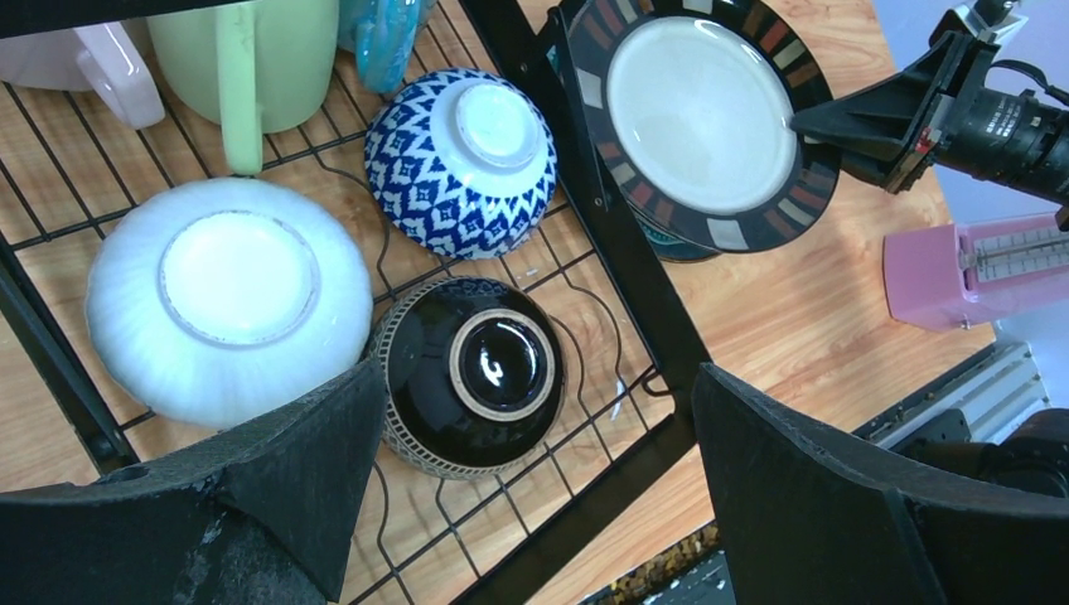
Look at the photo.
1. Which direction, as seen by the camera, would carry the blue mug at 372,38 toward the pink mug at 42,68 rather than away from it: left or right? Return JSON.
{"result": "left"}
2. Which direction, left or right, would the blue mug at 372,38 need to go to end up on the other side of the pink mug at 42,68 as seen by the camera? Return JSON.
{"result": "left"}
